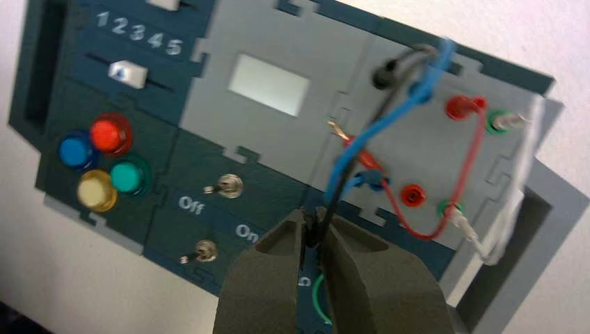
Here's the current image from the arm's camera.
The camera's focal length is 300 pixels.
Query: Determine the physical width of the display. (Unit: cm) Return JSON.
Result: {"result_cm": 2.5}
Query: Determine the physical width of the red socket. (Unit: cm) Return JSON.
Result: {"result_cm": 1.4}
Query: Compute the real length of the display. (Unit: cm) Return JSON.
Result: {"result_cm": 5.1}
